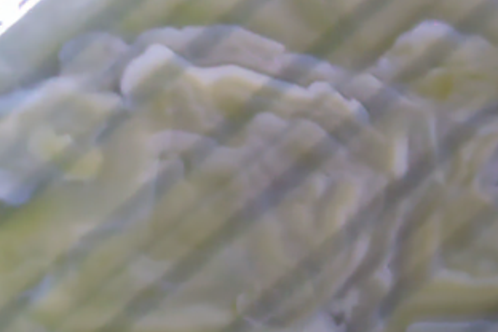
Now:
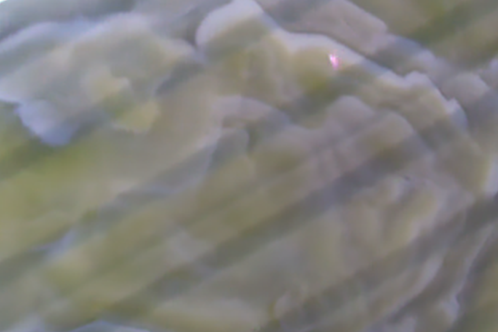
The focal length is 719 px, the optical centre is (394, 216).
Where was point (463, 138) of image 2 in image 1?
[368, 130]
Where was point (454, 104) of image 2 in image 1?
[354, 103]
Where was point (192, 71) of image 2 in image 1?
[123, 117]
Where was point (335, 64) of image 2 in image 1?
[247, 88]
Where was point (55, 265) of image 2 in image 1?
[40, 307]
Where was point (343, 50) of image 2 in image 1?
[251, 74]
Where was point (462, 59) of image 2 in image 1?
[354, 63]
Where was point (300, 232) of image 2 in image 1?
[245, 237]
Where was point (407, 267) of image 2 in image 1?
[342, 249]
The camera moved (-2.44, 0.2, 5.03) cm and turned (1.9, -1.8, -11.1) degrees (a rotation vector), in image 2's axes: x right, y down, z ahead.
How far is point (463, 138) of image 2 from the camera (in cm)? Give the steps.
Same point in image 1: (368, 130)
Lens distortion: small
Corrected for the turn = (368, 130) rotated by (-1.9, 1.8, 11.1) degrees = (405, 153)
Shift in x = 405 − 463 = -58 px
Pixels from centre = 405 − 394 = 11 px
Depth = (focal length × move right − pixels from centre × move ahead) / shift = (719 × (-2.44) − 11 × 5.03) / (-58) = (-1754.36 − 55.33) / (-58) = -1809.69 / (-58) = 31.2 cm
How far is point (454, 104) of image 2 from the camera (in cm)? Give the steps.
Same point in image 1: (354, 103)
Lens distortion: small
Corrected for the turn = (354, 103) rotated by (-1.9, 1.8, 11.1) degrees = (397, 124)
Shift in x = 397 − 454 = -57 px
Pixels from centre = 397 − 394 = 3 px
Depth = (focal length × move right − pixels from centre × move ahead) / shift = (719 × (-2.44) − 3 × 5.03) / (-57) = (-1754.36 − 15.09) / (-57) = -1769.45 / (-57) = 31.0 cm
